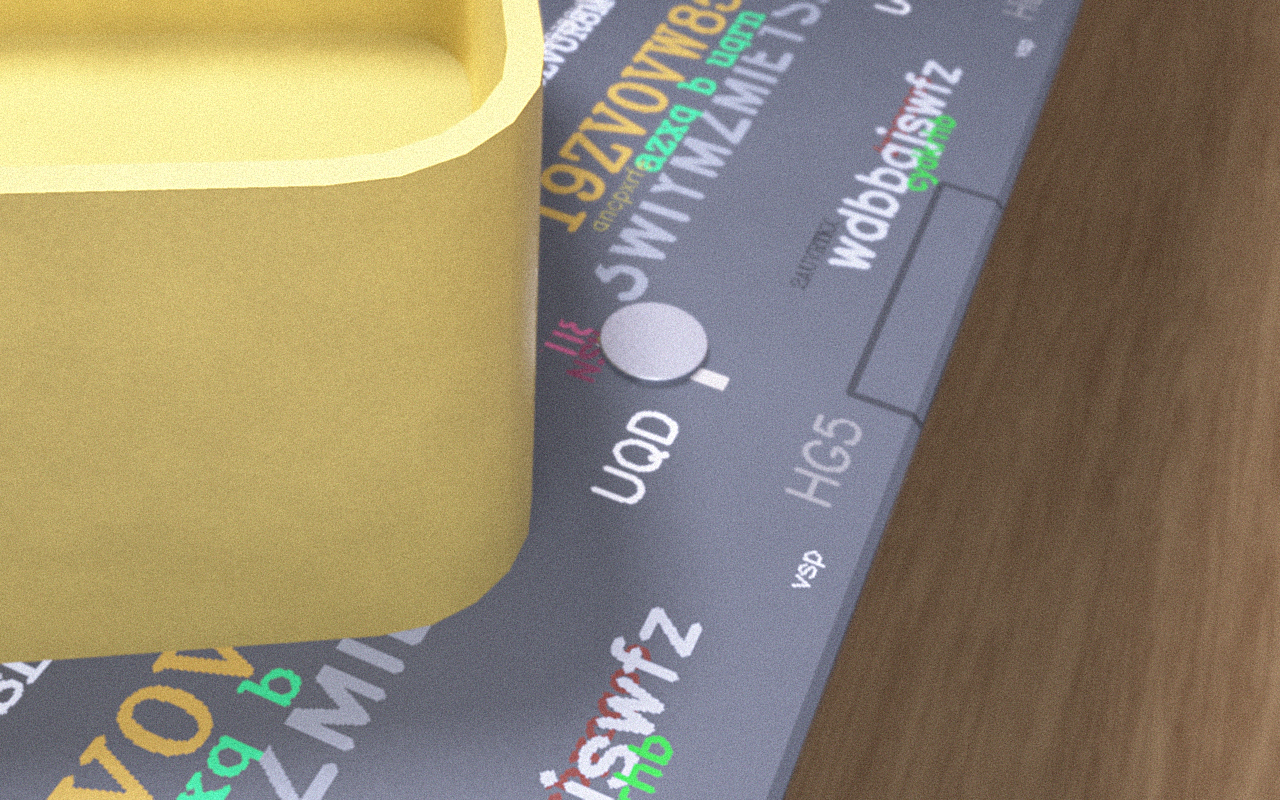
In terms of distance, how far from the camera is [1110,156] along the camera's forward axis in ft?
4.469

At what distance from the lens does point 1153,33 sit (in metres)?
1.530

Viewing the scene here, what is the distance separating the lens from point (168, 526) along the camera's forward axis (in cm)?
17.3

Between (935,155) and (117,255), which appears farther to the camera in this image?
(935,155)

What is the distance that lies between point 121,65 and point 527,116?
0.170m

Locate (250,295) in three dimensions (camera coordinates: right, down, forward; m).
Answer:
(-0.042, -0.011, 0.146)

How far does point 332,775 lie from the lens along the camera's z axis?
18.3cm

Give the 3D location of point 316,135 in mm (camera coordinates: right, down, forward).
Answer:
(-66, -54, 272)

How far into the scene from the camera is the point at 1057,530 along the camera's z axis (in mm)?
1027

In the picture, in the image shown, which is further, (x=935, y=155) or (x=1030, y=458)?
(x=1030, y=458)

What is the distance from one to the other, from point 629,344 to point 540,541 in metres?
0.045

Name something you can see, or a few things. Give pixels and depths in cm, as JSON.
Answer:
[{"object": "coin", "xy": [653, 344], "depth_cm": 24.1}]

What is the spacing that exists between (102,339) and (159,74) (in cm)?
15.4

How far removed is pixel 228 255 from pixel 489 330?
0.114ft

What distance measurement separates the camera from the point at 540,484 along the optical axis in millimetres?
220

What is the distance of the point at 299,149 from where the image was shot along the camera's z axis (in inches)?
10.59

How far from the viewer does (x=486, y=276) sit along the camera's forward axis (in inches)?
6.20

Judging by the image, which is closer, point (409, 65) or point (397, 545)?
point (397, 545)
